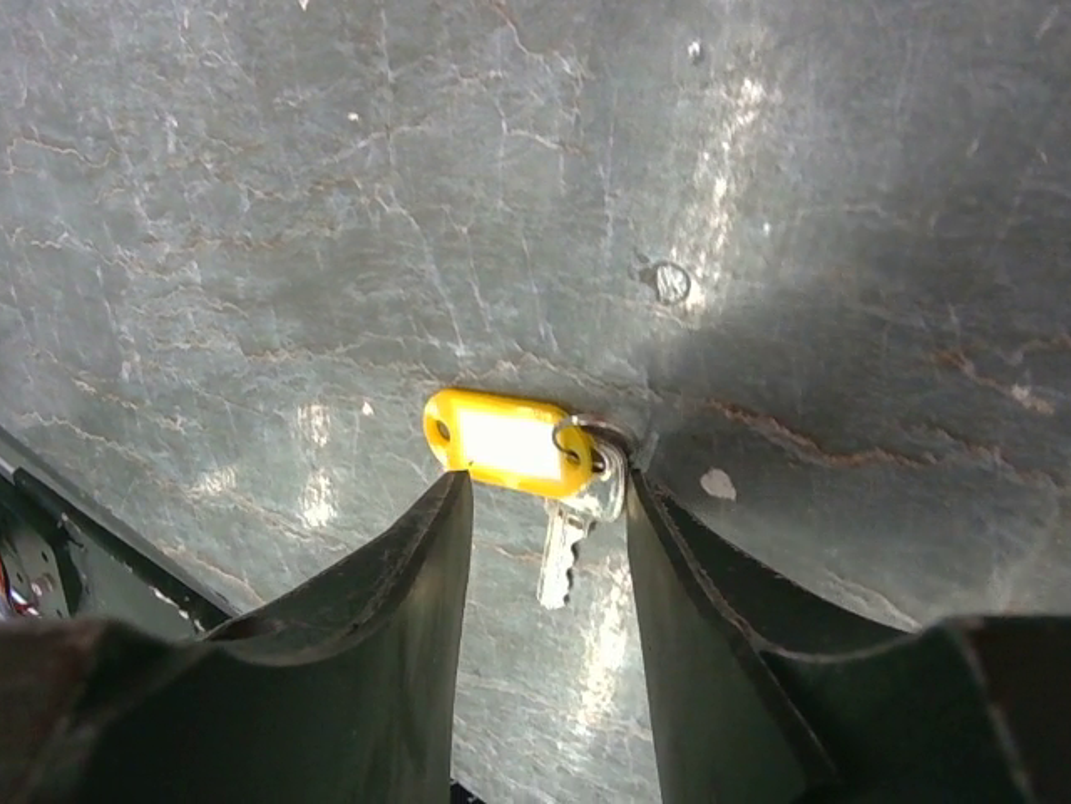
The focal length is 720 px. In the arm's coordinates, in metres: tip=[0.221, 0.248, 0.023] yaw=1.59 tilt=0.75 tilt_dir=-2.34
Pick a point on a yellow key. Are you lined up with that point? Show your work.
Yellow key: at (507, 441)
Spot straight below the gripper: (569, 473)
Error right in the picture ≈ -0.017 m
Error up in the picture ≈ 0.003 m
Picture right, in the arm's axes = (cos(yaw), sin(yaw)) = (cos(1.59), sin(1.59)) = (-0.019, 1.000)
Picture up, in the arm's axes = (-sin(yaw), cos(yaw)) = (-1.000, -0.019)
Move = error right · picture right + error up · picture up = -0.017 · (-0.019, 1.000) + 0.003 · (-1.000, -0.019) = (-0.003, -0.017) m
Target = tip + move = (0.221, 0.248) + (-0.003, -0.017) = (0.218, 0.231) m
Length of the move = √((-0.003)² + (-0.017)²) = 0.017 m
Lined up (within 0.02 m)? 0.017 < 0.02, so yes
